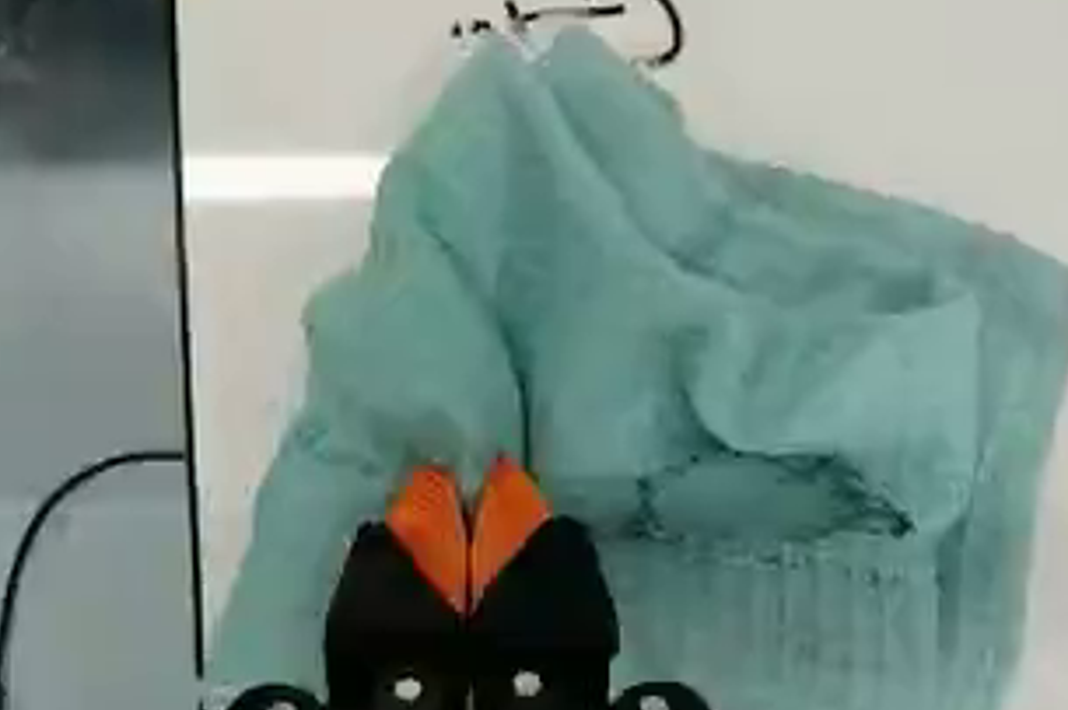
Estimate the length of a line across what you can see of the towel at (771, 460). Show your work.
Physical size ≈ 19.3 cm
Endpoints: (303, 344), (1033, 526)
Apparent size = √((1033 - 303)² + (526 - 344)²) = 752 px
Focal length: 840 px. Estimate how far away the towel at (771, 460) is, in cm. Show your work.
Depth = focal length · physical size / apparent size = 840 · 19.3 / 752 = 21.6 cm
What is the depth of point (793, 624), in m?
0.204
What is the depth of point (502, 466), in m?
0.181
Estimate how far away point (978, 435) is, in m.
0.211
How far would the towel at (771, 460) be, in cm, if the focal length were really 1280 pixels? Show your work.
Depth = focal length · physical size / apparent size = 1280 · 19.3 / 752 = 32.9 cm
